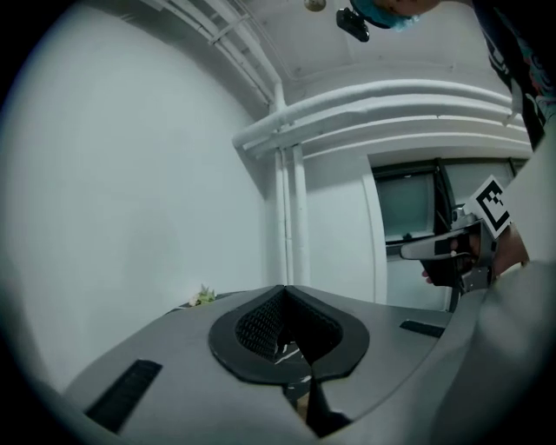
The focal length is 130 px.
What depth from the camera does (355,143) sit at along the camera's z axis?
1.047m

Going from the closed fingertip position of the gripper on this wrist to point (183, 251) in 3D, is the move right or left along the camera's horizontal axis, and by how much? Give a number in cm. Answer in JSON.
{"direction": "left", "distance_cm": 56.3}

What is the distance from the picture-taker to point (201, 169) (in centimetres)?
78.7

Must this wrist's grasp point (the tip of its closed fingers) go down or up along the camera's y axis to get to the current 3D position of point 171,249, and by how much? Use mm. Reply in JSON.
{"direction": "down", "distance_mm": 92}

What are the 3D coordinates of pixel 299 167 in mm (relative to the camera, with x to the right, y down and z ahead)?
(160, -476, 1085)

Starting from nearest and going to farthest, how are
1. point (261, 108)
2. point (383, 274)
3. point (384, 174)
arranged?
point (383, 274), point (384, 174), point (261, 108)

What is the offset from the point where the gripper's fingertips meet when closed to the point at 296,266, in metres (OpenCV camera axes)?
(0.119, 0.301, 0.907)

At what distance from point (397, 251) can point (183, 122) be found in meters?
2.132

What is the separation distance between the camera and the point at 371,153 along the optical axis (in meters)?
0.976

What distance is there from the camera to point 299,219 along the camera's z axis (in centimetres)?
102.6

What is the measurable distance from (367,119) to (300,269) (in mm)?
1312

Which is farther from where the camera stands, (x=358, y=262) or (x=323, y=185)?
(x=323, y=185)

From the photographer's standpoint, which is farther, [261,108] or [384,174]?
[261,108]

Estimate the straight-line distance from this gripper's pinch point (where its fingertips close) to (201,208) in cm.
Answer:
86.4

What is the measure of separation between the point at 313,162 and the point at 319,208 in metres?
0.477

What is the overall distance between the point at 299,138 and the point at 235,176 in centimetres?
64.5

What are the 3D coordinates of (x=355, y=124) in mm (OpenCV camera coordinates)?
(608, -793, 838)

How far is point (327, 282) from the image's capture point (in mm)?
1036

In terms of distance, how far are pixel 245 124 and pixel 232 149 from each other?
0.452m

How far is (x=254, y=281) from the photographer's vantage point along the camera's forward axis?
1.151 m

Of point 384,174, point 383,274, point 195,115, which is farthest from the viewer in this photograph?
point 384,174

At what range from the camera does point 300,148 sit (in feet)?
3.666

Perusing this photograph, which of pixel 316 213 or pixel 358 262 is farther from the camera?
pixel 316 213

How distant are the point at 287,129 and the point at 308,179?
509 mm

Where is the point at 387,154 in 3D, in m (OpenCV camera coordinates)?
(0.992, -0.630, 0.939)

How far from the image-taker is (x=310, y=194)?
1222 millimetres

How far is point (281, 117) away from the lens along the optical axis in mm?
849
